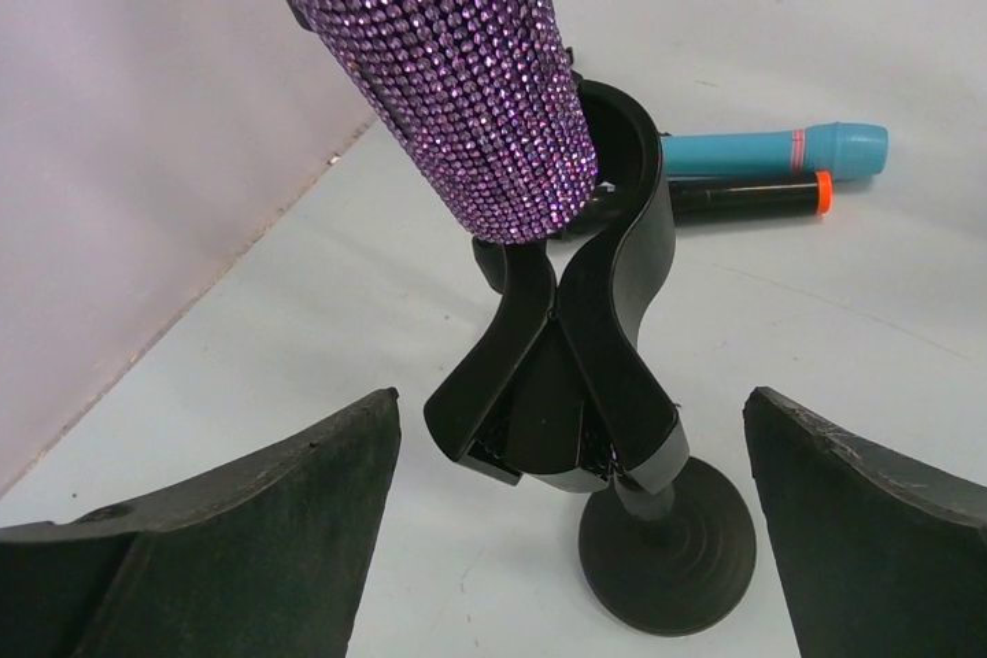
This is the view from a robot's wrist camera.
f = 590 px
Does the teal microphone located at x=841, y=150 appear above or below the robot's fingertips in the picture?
Above

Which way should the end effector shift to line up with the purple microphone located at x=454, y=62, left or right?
Left

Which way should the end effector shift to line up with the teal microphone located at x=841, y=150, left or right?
Right

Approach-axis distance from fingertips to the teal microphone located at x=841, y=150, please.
~0.316 metres

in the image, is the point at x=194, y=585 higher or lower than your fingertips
Lower

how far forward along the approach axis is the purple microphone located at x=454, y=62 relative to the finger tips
~0.011 metres

